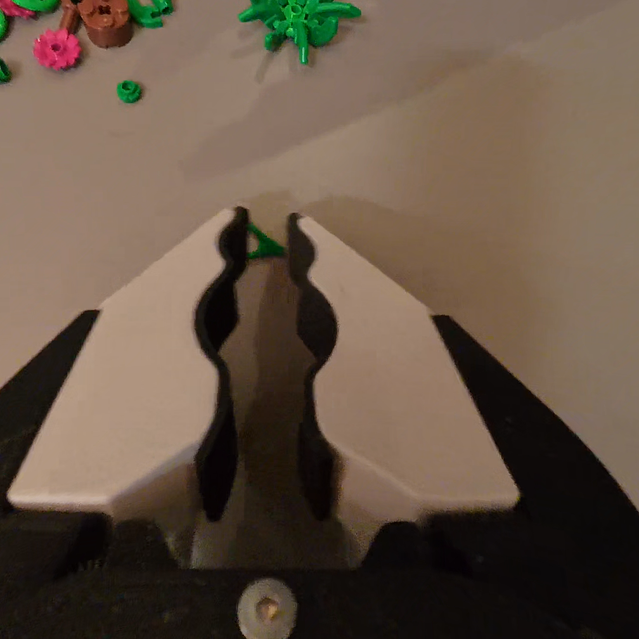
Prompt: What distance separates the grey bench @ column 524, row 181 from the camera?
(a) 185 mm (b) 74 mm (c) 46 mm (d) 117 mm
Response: (a) 185 mm

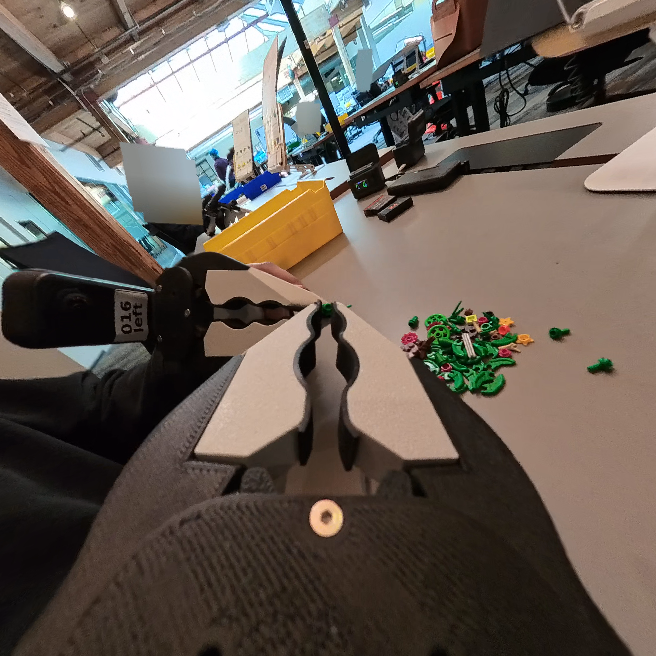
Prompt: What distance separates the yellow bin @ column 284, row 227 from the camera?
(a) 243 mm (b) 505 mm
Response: (b) 505 mm

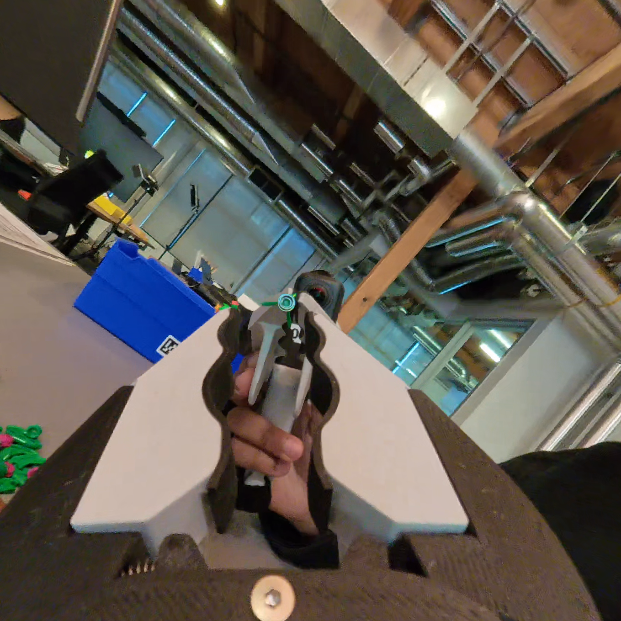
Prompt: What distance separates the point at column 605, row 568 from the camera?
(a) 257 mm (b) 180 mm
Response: (a) 257 mm

